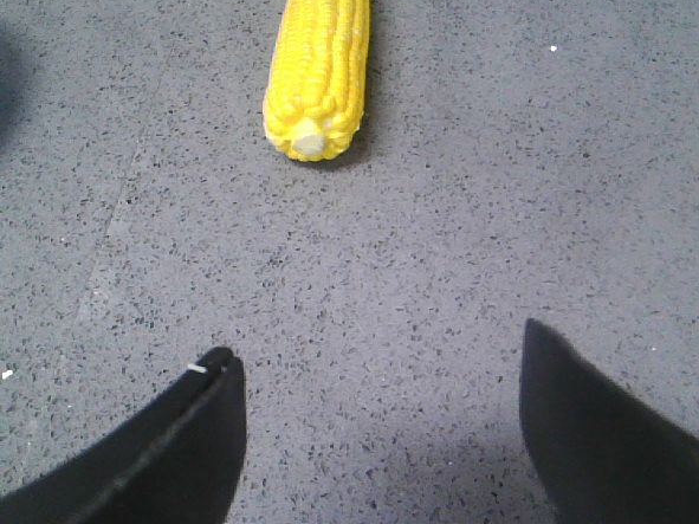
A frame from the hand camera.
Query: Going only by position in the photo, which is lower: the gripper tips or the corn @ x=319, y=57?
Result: The gripper tips
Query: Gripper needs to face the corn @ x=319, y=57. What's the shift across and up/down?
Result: Left by 0.030 m, up by 0.049 m
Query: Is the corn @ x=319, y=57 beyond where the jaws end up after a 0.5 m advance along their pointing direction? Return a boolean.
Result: False
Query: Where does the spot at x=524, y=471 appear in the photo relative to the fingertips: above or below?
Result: Below
